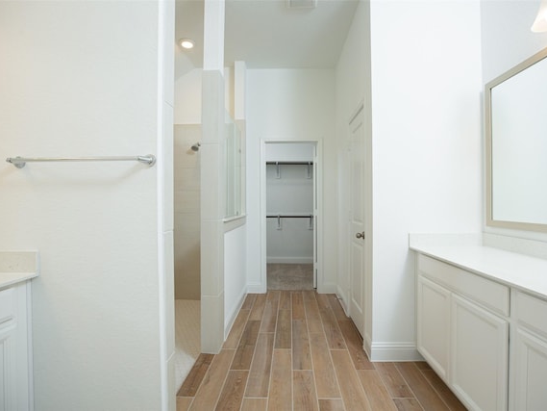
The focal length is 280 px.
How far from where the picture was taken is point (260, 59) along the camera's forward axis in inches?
137

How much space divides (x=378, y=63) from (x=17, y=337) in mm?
2541

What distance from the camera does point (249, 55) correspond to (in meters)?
3.42

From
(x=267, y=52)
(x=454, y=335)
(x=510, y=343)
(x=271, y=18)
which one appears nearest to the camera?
(x=510, y=343)

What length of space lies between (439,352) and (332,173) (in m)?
2.44

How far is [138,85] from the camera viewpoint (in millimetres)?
1151

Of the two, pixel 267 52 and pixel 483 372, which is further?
pixel 267 52

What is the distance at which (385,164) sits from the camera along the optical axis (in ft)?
6.59

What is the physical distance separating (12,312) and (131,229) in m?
0.53

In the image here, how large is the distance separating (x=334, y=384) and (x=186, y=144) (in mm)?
3033

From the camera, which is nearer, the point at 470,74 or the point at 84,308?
the point at 84,308

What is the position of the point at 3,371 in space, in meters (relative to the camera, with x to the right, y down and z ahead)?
(-1.01, 0.62, 1.09)

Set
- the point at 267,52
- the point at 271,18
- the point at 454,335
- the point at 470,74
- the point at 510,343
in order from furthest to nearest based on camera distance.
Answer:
the point at 267,52 → the point at 271,18 → the point at 470,74 → the point at 454,335 → the point at 510,343

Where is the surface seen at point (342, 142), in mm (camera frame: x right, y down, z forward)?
(833, -747, 3262)

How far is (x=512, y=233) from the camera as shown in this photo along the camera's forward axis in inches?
66.0

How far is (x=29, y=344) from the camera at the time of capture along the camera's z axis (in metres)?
1.19

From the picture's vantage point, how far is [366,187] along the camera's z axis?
2.17 metres

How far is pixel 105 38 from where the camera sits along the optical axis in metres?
1.17

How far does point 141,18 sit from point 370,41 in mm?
1612

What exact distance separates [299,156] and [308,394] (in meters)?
4.41

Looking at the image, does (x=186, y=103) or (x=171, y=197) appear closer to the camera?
(x=171, y=197)

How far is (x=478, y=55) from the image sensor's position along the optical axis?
6.42 feet

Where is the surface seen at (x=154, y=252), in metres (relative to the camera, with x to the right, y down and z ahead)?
(-0.48, 0.19, 1.15)
